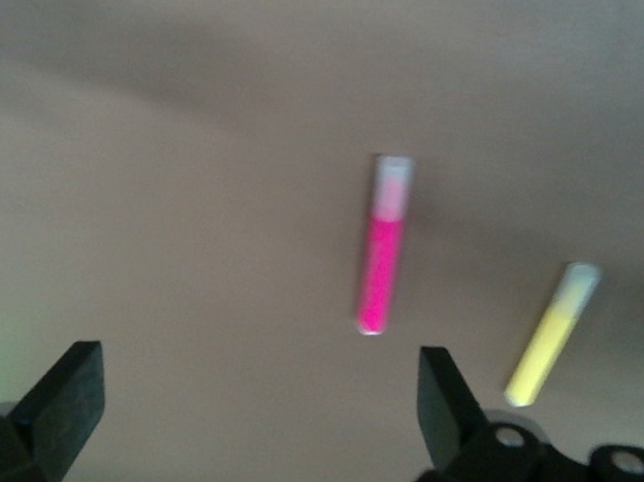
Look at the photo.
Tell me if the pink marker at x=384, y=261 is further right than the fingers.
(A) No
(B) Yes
B
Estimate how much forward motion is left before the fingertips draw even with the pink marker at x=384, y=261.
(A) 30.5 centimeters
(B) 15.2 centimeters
B
